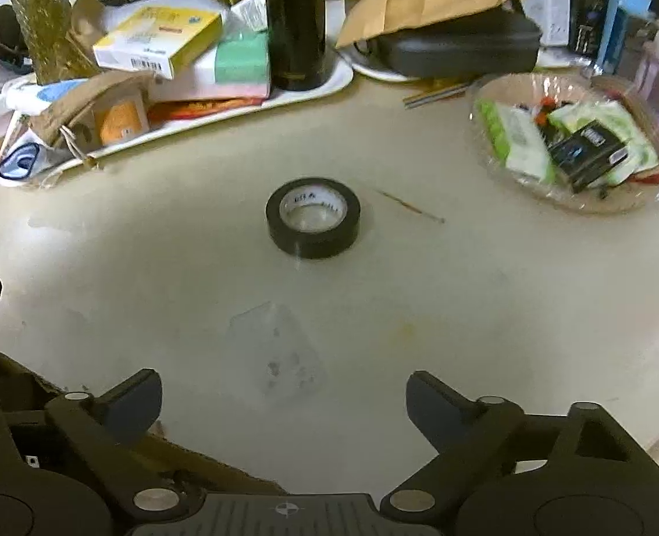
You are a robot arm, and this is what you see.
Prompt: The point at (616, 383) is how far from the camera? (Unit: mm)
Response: That's 259 mm.

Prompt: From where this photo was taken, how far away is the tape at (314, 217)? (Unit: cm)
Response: 34.9 cm from the camera.

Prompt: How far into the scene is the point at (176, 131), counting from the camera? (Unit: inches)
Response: 15.8 in.

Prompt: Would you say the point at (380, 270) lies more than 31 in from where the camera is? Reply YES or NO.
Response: NO

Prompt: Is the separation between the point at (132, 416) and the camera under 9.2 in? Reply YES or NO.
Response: YES

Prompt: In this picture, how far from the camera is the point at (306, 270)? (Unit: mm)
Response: Somewhere near 319 mm.

